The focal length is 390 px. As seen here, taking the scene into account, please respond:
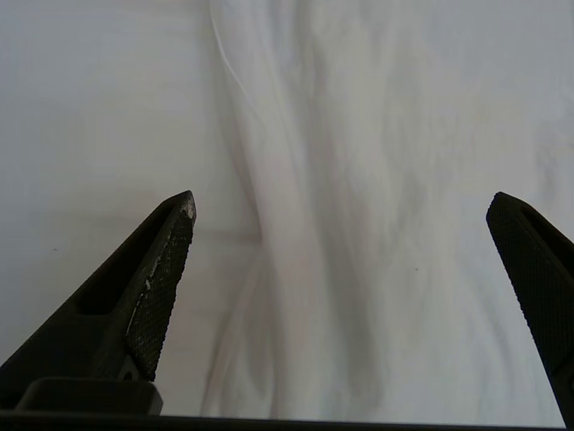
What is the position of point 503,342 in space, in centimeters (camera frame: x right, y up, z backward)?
(11.2, -6.6, -19.3)

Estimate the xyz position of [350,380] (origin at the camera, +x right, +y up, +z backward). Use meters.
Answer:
(0.027, -0.069, -0.160)

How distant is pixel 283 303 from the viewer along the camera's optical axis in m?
0.159

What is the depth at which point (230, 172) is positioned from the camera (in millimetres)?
173

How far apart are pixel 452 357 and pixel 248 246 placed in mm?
110

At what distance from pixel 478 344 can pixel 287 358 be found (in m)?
0.100

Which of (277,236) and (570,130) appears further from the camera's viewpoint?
(570,130)

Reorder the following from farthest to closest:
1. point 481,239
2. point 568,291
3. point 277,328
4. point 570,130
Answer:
point 570,130
point 481,239
point 277,328
point 568,291

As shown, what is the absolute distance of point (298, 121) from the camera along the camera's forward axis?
19.2cm

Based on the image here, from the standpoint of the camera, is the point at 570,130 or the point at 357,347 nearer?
the point at 357,347

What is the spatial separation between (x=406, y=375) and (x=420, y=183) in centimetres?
9.8

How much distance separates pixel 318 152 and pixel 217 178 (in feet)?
0.169

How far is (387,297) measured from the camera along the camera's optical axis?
6.87 inches

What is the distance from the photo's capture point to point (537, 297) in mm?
99

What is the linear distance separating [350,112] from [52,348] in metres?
0.177

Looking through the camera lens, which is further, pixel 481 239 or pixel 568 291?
pixel 481 239

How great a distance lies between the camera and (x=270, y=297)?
0.520ft

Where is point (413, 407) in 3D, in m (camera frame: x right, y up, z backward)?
(0.056, -0.085, -0.168)

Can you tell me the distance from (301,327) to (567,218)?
0.758 feet

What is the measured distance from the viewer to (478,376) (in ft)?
0.604

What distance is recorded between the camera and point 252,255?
0.166 metres

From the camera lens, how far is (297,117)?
0.631ft

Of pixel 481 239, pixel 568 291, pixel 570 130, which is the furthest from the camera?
pixel 570 130
